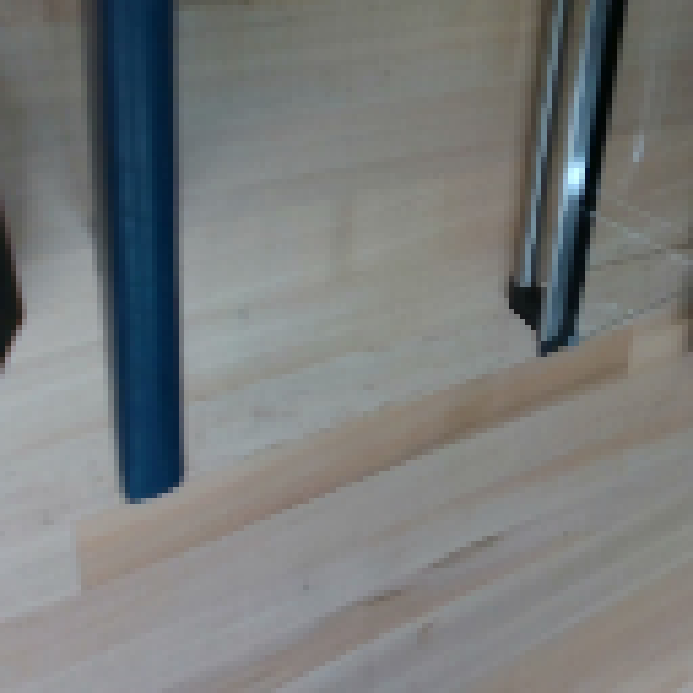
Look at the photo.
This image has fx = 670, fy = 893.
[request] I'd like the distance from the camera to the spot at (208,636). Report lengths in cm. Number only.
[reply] 41.4
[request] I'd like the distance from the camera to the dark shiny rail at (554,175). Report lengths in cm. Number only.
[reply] 39.4
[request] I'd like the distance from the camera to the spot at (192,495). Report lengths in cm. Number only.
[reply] 38.3
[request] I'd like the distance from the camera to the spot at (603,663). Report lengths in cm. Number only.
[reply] 62.2
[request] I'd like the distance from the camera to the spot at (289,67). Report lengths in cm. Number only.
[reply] 33.5
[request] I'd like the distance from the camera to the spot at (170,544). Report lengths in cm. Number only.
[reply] 38.6
